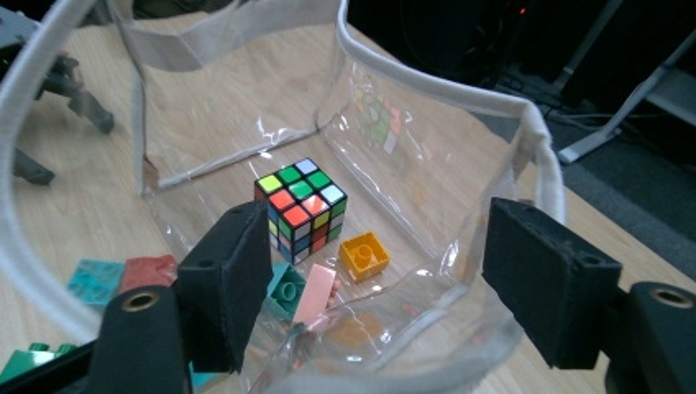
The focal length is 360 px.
Now find how far the spot at (544, 114) is from the puzzle cube located at (301, 207). I need it in inches.
71.2 inches
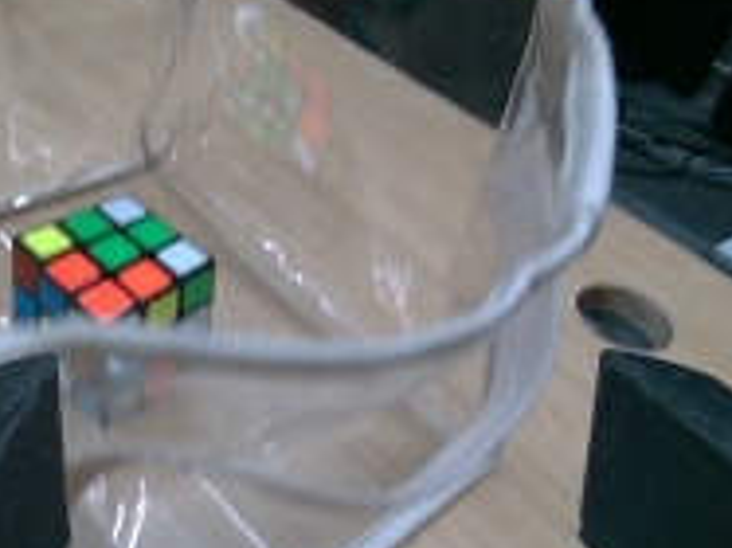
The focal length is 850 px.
Now find how far the spot at (452, 542) is from the multicoloured puzzle cube located at (111, 264). I need it in inches.
6.4 inches
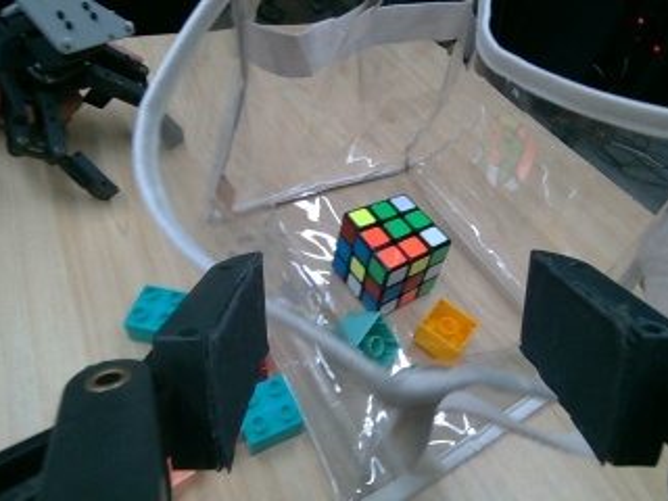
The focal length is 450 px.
Now find how far the teal brick located at (370, 337) is from the orange brick located at (445, 330). I need it in inches.
2.1 inches
